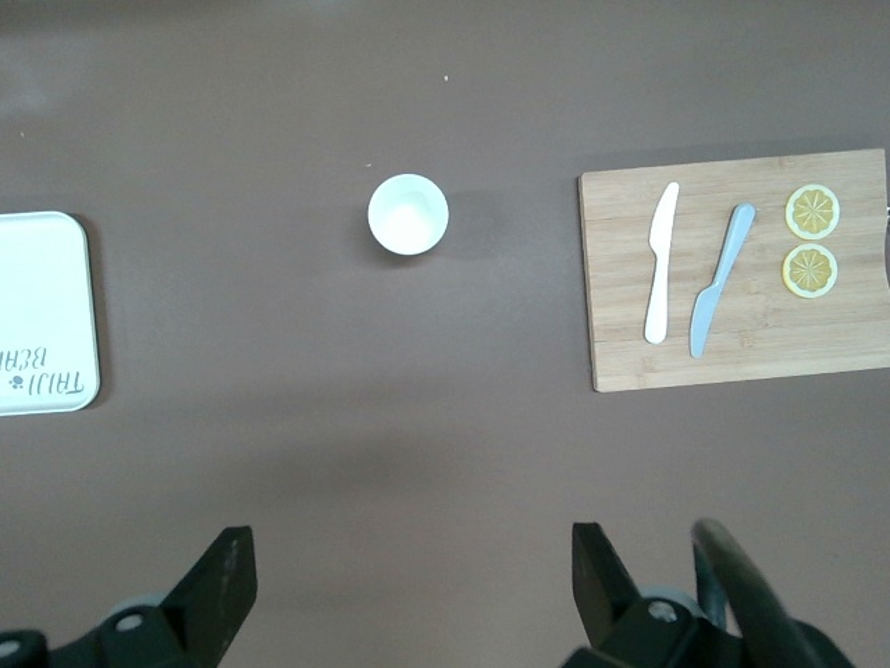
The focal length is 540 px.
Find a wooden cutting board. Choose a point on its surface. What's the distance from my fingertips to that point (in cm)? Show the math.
Where the fingertips would meet: pixel (412, 532), depth ≈ 16.4 cm
Wooden cutting board: pixel (771, 333), depth ≈ 58.5 cm
Ahead = object depth - fingertip depth = 58.5 - 16.4 = 42.1 cm
Right of the fingertips ≈ 36.4 cm
Down from the fingertips ≈ -6.3 cm
Total distance = sqrt(ahead^2 + right^2 + down^2) = sqrt(42.1^2 + 36.4^2 + (-6.3)^2) = 56.0 cm
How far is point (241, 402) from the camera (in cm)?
60.2
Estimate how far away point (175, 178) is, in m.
0.59
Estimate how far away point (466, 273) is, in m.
0.60
